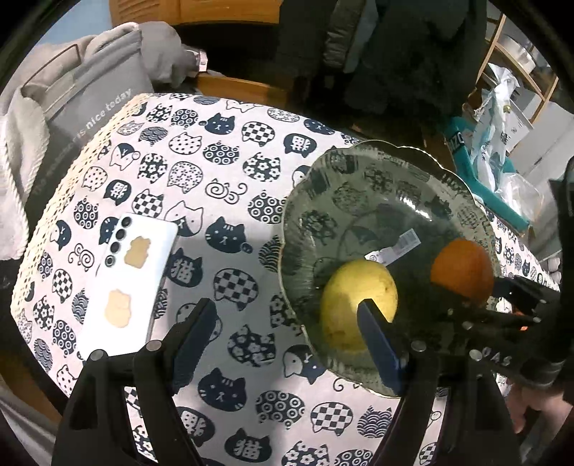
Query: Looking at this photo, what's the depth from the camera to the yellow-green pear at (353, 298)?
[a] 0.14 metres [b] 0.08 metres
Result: [a]
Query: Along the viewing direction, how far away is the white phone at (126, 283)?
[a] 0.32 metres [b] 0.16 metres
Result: [b]
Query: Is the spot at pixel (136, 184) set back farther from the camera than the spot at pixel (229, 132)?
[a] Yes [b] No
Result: [b]
